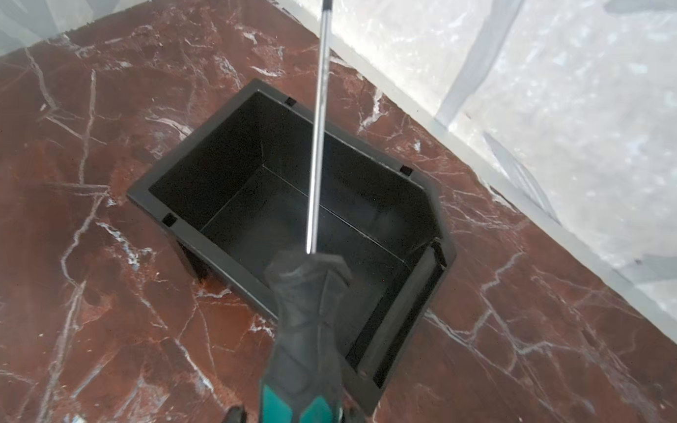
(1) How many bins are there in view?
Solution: There is one bin.
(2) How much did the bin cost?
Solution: Can't tell from the photo.
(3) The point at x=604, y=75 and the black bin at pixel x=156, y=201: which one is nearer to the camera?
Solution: The black bin at pixel x=156, y=201.
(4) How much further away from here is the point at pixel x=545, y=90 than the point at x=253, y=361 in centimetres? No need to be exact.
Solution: 8 centimeters.
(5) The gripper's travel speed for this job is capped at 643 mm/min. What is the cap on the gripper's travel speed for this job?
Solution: 643 mm/min.
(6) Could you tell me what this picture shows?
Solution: A screwdriver with a black and teal handle is seen above an empty black bin on a reddish-brown marble-patterned surface, beside a pale patterned surface.
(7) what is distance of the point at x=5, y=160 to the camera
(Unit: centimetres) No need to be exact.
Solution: 26 centimeters.
